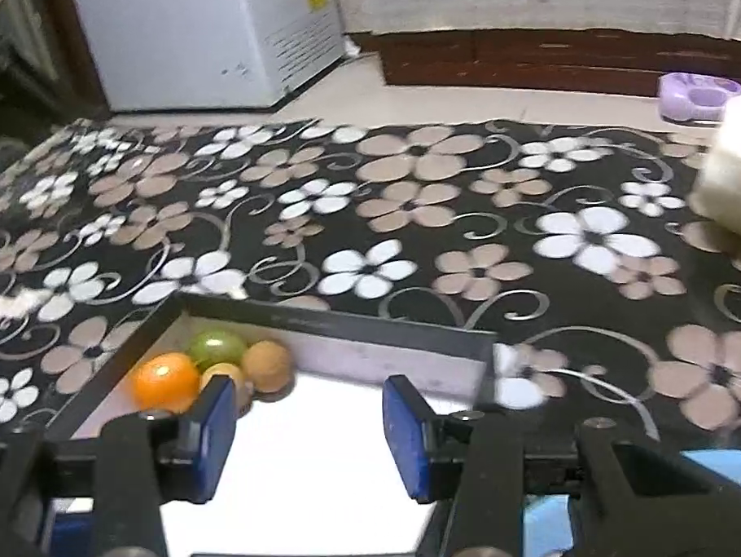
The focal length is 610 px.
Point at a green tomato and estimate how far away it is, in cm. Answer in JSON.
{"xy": [217, 345], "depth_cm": 29.9}
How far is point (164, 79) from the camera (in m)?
2.070
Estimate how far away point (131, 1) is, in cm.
193.0
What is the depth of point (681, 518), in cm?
5.6
